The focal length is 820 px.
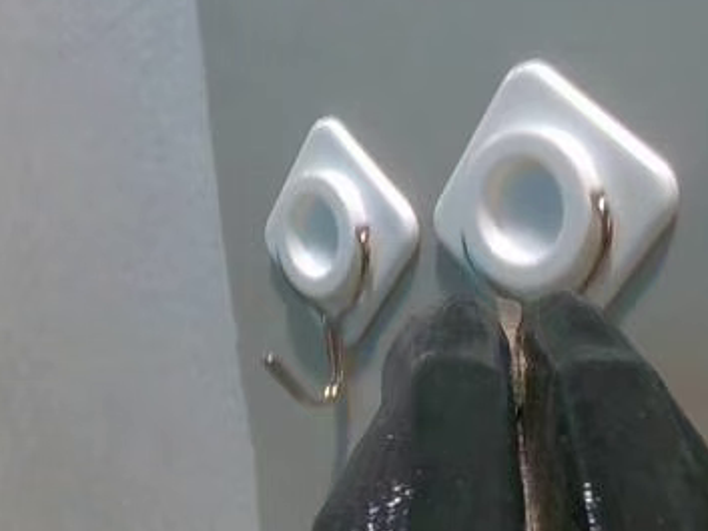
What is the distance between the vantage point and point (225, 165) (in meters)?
0.249

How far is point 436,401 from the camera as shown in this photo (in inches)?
2.77

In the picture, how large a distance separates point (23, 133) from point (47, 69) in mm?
38

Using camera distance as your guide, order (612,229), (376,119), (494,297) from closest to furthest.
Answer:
(612,229) → (494,297) → (376,119)

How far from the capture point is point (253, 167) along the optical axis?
23.7 centimetres

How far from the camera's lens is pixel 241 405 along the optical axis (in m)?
0.256

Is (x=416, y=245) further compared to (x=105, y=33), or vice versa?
(x=105, y=33)

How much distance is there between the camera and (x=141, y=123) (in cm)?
29.0

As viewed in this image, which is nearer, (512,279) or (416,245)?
(512,279)

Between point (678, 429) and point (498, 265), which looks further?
point (498, 265)

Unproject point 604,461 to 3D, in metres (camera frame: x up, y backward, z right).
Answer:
(-0.016, -0.064, 0.020)

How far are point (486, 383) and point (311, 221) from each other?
13.6cm

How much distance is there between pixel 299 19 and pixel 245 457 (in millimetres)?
132

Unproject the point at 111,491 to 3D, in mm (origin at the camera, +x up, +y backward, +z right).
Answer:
(-90, -336, -95)

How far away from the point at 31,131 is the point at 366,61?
0.221 m

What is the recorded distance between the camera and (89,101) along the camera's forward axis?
321mm

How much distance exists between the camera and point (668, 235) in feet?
0.447

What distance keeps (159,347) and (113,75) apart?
9.8cm

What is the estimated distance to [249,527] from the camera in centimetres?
25.9

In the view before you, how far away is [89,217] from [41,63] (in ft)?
0.237

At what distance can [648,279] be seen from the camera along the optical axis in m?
0.140

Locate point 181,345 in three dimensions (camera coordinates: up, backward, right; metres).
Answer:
(-0.027, -0.283, -0.057)

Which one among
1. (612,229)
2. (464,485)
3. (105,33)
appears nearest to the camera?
(464,485)
